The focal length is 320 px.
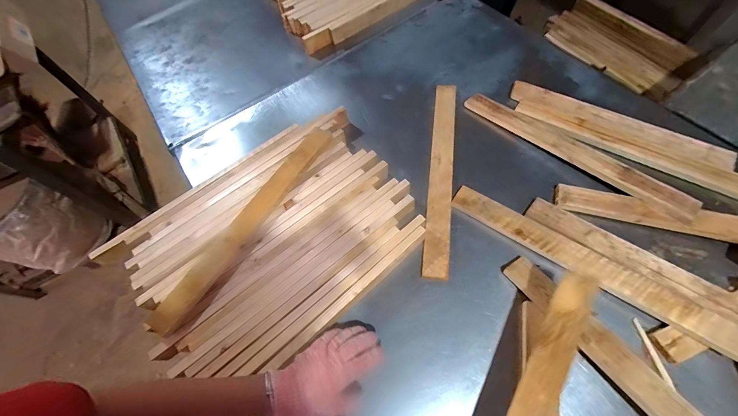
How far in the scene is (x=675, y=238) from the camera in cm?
62.2

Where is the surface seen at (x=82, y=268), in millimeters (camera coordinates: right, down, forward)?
(-1460, 307, 1623)

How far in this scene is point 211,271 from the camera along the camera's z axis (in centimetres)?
60.6

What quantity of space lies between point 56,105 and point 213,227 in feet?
5.306

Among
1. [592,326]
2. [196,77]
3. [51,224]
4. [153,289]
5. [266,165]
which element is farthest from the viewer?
[51,224]

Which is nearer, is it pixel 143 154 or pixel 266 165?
pixel 266 165

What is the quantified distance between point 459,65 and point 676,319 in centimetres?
72.8

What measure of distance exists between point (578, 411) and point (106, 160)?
2029 mm

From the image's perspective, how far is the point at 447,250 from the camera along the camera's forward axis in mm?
632

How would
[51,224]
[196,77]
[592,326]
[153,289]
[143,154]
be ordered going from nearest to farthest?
[592,326], [153,289], [196,77], [51,224], [143,154]

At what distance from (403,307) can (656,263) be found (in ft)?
1.518

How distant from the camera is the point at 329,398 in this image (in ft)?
1.513

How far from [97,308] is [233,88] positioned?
54.31 inches

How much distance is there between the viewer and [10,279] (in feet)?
4.812

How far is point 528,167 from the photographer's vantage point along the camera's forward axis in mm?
720

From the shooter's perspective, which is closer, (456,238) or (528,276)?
(528,276)

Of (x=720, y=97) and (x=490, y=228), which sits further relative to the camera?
(x=720, y=97)

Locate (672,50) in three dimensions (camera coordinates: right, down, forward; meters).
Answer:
(1.054, -0.545, 1.105)

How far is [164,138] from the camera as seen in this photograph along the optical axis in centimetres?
89.8

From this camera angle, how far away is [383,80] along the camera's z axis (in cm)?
90.1

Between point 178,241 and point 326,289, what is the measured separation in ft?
1.111

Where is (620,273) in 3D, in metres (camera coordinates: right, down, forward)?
(0.449, 0.116, 0.569)

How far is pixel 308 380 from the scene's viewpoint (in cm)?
46.3
